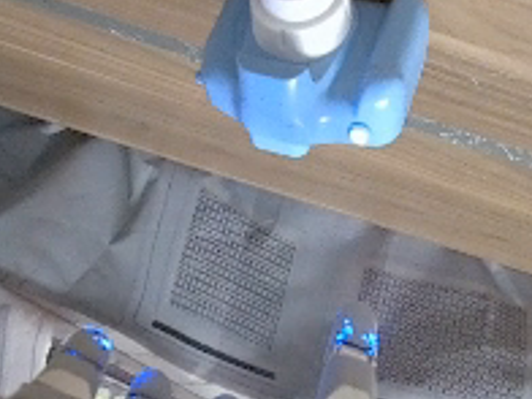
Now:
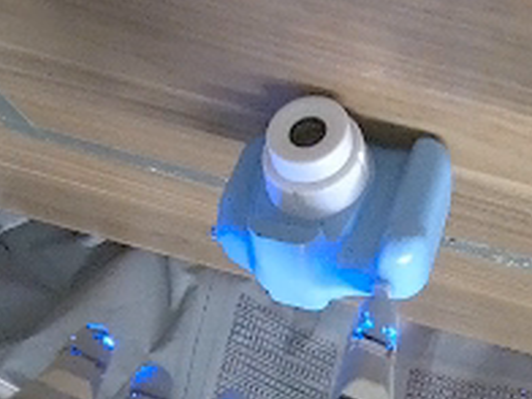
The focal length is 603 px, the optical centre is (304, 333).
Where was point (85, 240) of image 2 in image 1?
[43, 127]
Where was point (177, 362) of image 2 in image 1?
[138, 252]
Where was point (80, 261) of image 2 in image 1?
[38, 149]
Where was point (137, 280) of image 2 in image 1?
[96, 171]
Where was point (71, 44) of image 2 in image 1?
out of view
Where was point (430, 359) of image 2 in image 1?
[384, 259]
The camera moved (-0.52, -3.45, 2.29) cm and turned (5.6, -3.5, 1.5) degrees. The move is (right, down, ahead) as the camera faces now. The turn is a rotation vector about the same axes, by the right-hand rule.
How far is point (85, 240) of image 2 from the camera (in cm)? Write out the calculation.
Match in image 1: (43, 127)
Lens distortion: small, but non-square pixels can throw off triangulation
Depth ≈ 58.8 cm
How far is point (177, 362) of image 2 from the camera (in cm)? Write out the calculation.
Match in image 1: (138, 252)
Lens distortion: small, but non-square pixels can throw off triangulation
Depth ≈ 56.0 cm
